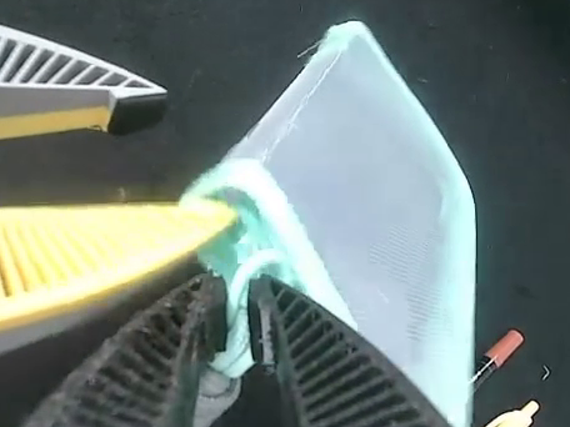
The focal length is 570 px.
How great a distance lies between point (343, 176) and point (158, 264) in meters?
0.17

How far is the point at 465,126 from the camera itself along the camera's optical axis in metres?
0.35

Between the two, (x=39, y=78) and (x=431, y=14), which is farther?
(x=431, y=14)

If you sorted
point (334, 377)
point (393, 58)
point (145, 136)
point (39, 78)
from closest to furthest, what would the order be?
point (334, 377)
point (39, 78)
point (145, 136)
point (393, 58)

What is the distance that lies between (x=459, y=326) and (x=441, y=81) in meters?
0.15

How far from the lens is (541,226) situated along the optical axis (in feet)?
1.16

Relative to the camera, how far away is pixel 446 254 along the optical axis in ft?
1.01

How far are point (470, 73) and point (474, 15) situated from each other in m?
0.04

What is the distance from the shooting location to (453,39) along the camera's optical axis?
14.27 inches

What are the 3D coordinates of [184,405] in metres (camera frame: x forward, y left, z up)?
(0.098, 0.017, -0.033)

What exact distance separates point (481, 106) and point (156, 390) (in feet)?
1.04

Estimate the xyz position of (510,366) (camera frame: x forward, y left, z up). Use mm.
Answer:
(325, -128, -87)

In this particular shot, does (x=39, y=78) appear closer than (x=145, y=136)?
Yes

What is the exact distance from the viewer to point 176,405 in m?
0.09

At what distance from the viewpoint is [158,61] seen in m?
0.30

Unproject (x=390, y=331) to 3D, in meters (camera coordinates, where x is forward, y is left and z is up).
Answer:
(0.266, -0.049, -0.055)

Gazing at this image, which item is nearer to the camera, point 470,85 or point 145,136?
point 145,136

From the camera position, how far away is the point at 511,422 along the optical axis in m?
0.31

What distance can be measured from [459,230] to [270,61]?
142 millimetres

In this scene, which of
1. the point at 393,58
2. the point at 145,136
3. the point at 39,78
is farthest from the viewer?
the point at 393,58

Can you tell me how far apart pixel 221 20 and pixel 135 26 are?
4.7cm

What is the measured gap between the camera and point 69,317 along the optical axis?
11.1 centimetres

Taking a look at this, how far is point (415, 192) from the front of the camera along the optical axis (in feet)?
1.01
